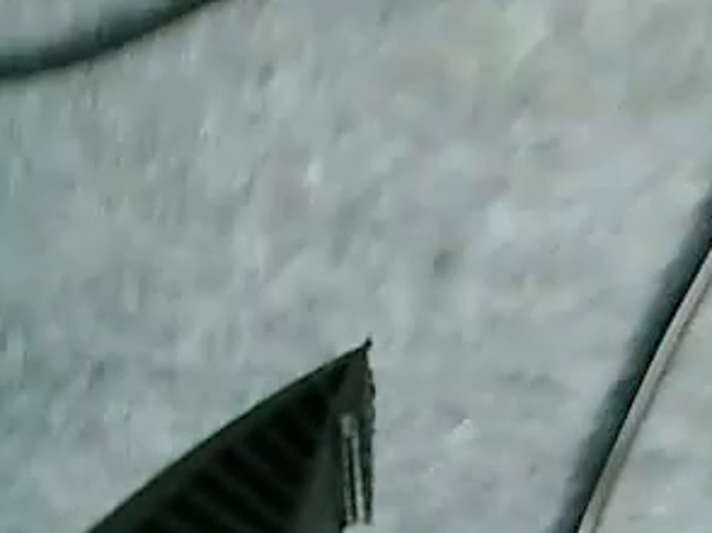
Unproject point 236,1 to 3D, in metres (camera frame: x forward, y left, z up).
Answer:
(0.225, 0.025, 0.054)

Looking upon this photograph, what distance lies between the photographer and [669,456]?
21.6cm

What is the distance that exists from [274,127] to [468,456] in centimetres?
7.9

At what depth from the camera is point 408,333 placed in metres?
0.226

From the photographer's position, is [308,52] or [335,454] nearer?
[335,454]

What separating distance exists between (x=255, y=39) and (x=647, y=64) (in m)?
0.079

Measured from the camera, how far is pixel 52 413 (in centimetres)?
25.0

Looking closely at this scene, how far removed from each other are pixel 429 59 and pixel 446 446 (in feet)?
0.262

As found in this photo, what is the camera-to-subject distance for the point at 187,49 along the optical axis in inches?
9.04

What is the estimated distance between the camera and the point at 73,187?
240mm

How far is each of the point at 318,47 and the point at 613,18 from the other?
59 mm

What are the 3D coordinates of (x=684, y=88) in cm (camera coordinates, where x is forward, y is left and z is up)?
(20.4, -6.3, 3.4)

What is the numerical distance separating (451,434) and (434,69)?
75mm

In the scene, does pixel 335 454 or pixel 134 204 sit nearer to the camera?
pixel 335 454

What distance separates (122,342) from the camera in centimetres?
24.3

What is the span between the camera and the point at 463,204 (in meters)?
0.219

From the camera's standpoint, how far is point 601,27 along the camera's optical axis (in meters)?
0.207

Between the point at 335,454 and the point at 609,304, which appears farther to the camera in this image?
the point at 609,304

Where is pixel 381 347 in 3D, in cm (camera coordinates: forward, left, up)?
(22.8, -0.5, -1.7)

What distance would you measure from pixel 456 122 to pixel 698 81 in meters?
0.048

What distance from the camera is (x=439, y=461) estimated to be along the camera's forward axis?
0.750ft
